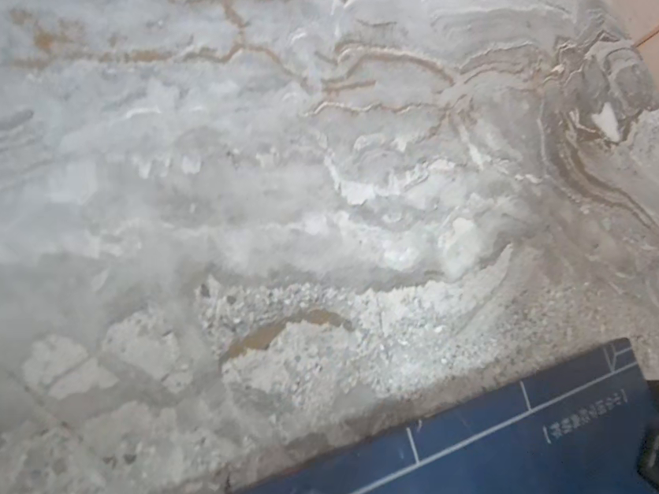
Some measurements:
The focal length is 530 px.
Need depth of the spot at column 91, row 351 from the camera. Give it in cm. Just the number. 11.2
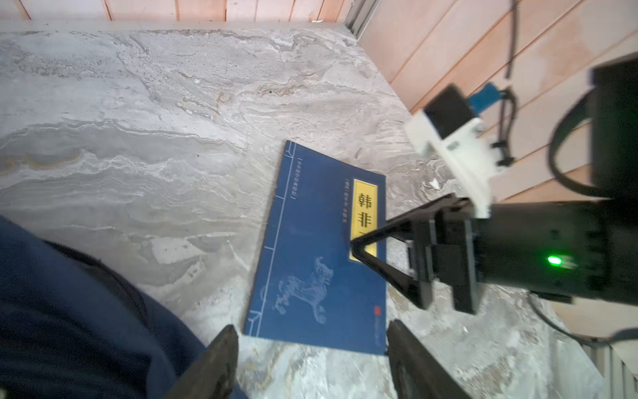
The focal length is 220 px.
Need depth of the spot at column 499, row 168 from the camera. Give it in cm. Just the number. 16.0
